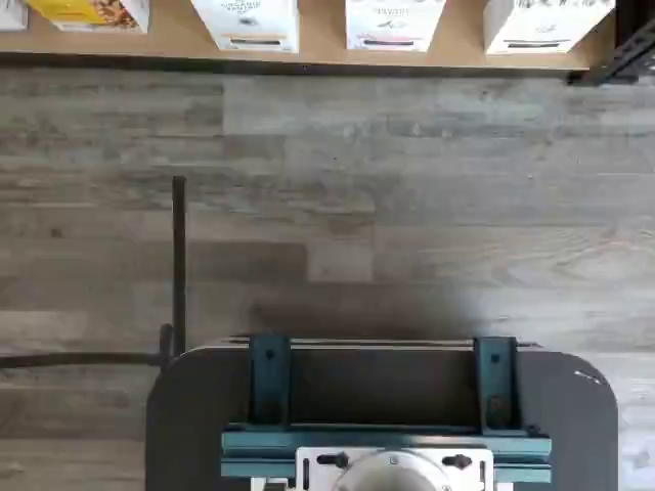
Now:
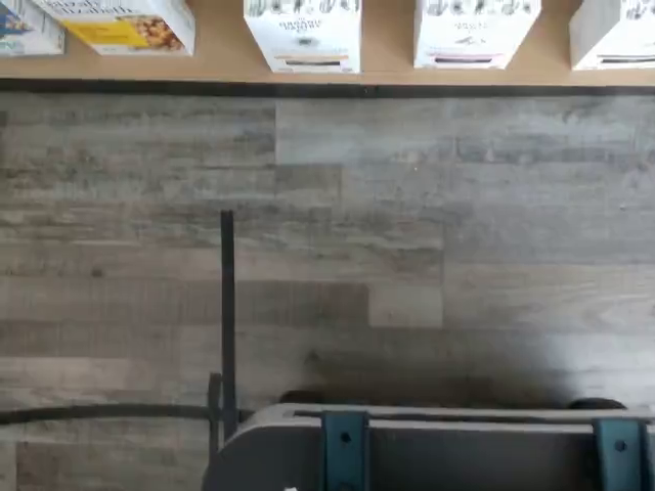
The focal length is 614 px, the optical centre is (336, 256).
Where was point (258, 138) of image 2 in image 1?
[207, 111]
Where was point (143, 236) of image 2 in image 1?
[101, 199]
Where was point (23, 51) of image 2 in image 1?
out of view
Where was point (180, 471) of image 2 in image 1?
[134, 413]
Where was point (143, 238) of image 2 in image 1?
[101, 201]
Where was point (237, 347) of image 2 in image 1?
[188, 301]
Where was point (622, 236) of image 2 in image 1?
[530, 203]
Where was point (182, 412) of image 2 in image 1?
[137, 360]
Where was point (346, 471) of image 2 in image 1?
[269, 381]
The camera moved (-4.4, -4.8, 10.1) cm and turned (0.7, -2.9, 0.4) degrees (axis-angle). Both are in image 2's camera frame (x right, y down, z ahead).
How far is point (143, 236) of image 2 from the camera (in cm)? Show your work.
Same point in image 1: (101, 199)
Lens distortion: small
Corrected for the turn = (101, 199) rotated by (-0.7, 2.9, -0.4) degrees = (136, 209)
Disparity in y = 209 - 236 = -27 px
Pixels from centre = 209 - 256 = -47 px
Depth = (focal length · move down - pixels from centre · move ahead) / disparity = (614 · (-4.8) - (-47) · 10.1) / (-27) = (-2947.2 - (-474.7)) / (-27) = -2472.5 / (-27) = 91.6 cm
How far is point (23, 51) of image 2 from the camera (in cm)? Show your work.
Same point in image 1: out of view, so can't triangulate
Depth by eye ≈ 83.8 cm
